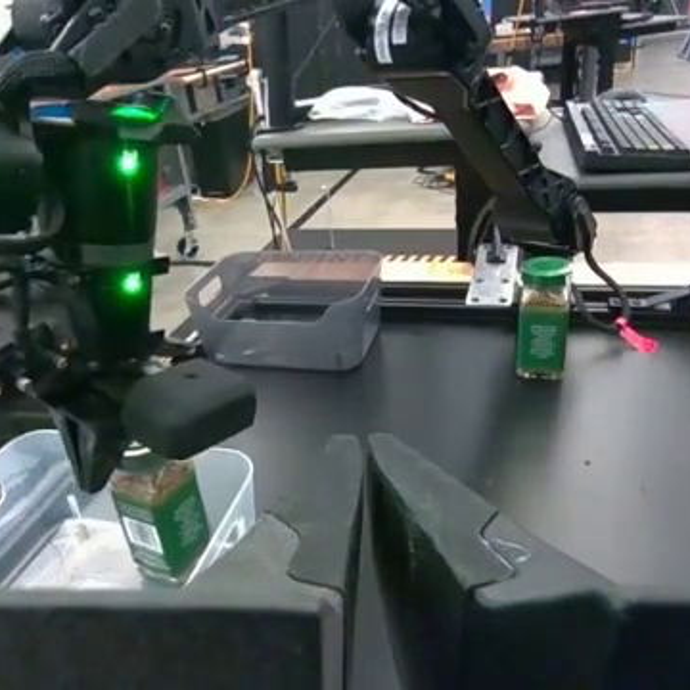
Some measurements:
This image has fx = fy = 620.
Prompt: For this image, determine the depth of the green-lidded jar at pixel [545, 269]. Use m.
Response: 0.554 m.

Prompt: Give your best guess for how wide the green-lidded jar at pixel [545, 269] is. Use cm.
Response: 4.1 cm.

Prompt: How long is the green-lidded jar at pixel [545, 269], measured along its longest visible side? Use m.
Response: 0.111 m.

